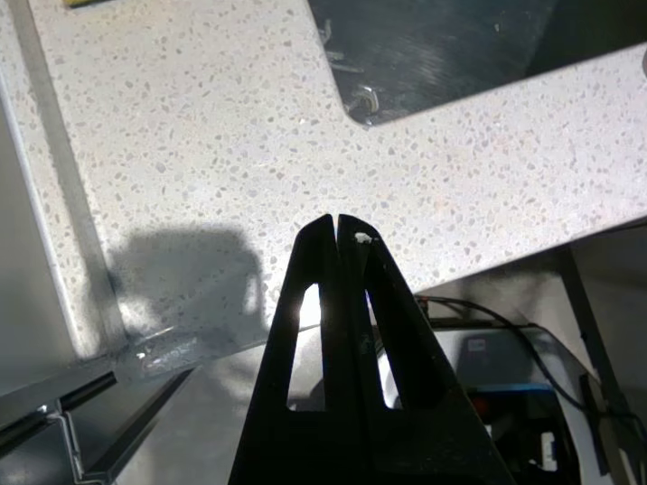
From the viewpoint of this photo, the spot at pixel <258, 66> is 33.4 cm away.
The depth of the spot at pixel <175, 181> is 32.3 cm.
The distance from the camera to the spot at pixel <215, 202> comes out to 32.5 cm.
The camera is separated from the spot at pixel <544, 455> by 105.0 cm.
